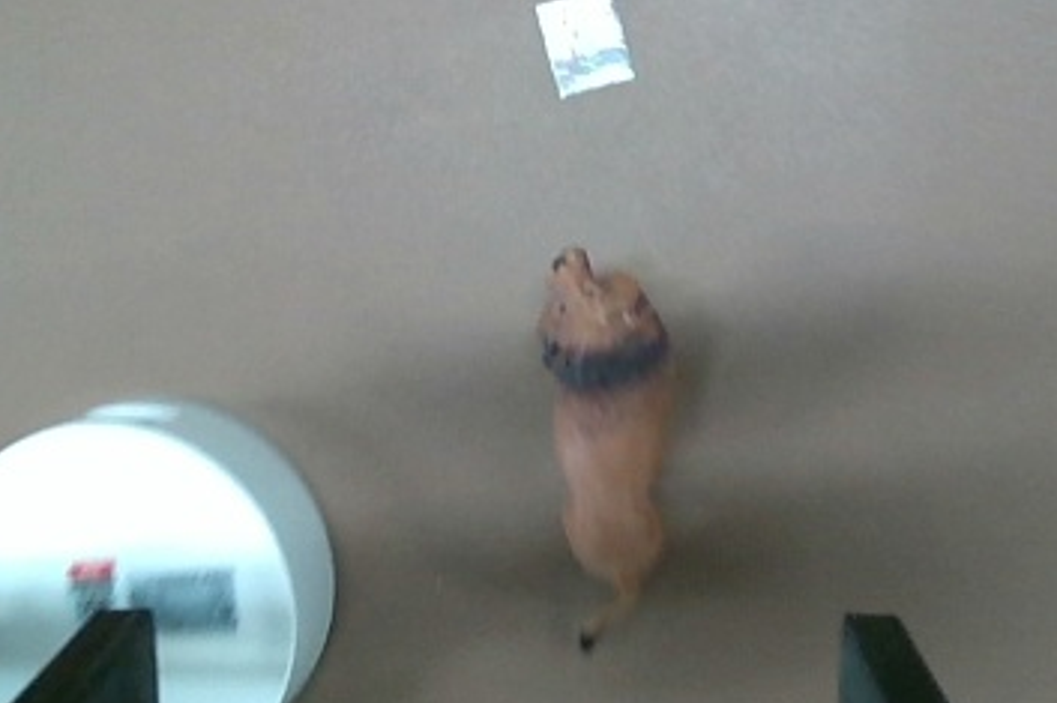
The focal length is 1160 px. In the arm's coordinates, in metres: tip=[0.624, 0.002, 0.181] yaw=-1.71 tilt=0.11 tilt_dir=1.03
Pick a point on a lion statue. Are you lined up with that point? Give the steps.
Lion statue: pixel (603, 429)
Where the gripper would land: (593, 414)
Error right in the image ≈ 0.003 m
Error up in the image ≈ -0.005 m
Image right, in the arm's axes = (cos(yaw), sin(yaw)) = (cos(-1.71), sin(-1.71)) = (-0.139, -0.990)
Image up, in the arm's axes = (-sin(yaw), cos(yaw)) = (0.990, -0.139)
Move = error right × image right + error up × image up = 0.003 × (-0.139, -0.990) + (-0.005) × (0.990, -0.139) = (-0.005, -0.002) m
Goal = tip + move = (0.624, 0.002) + (-0.005, -0.002) = (0.619, 0.000) m
Length of the move = √((-0.005)² + (-0.002)²) = 0.005 m
Lined up (within 0.02 m)? 0.005 < 0.02, so yes
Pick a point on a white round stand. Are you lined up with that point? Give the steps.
White round stand: pixel (151, 581)
Where the gripper would land: (593, 414)
Error right in the image ≈ -0.135 m
Error up in the image ≈ -0.056 m
Image right, in the arm's axes = (cos(yaw), sin(yaw)) = (cos(-1.71), sin(-1.71)) = (-0.139, -0.990)
Image up, in the arm's axes = (-sin(yaw), cos(yaw)) = (0.990, -0.139)
Move = error right × image right + error up × image up = -0.135 × (-0.139, -0.990) + (-0.056) × (0.990, -0.139) = (-0.037, 0.141) m
Goal = tip + move = (0.624, 0.002) + (-0.037, 0.141) = (0.587, 0.143) m
Length of the move = √((-0.037)² + 0.141²) = 0.146 m
Lined up (within 0.02 m)? 0.146 ≥ 0.02, so no
